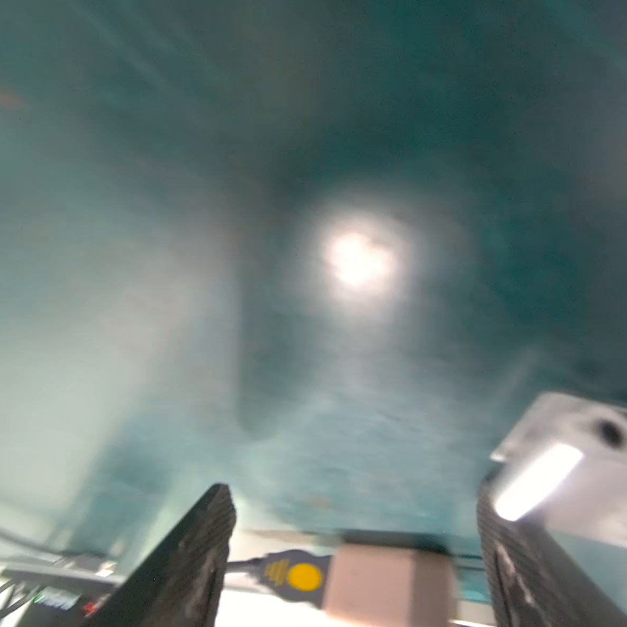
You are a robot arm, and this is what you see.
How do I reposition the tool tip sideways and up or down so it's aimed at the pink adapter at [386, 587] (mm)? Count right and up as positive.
11, -49

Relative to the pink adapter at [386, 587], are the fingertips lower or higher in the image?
higher

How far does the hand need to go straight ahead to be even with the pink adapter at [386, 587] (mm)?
6

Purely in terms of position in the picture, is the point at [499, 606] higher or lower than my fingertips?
lower

